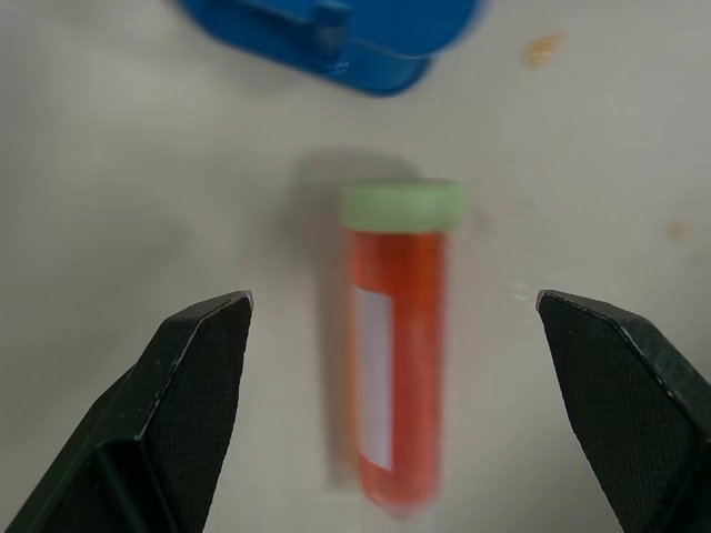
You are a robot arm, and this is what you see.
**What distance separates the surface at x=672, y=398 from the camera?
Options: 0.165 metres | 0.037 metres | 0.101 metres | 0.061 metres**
0.061 metres

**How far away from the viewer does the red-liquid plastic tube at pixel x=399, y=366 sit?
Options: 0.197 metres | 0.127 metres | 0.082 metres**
0.127 metres

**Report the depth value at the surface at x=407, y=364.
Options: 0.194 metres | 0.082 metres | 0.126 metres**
0.126 metres

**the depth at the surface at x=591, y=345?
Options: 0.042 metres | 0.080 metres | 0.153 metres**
0.080 metres

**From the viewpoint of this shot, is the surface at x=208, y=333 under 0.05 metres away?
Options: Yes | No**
No

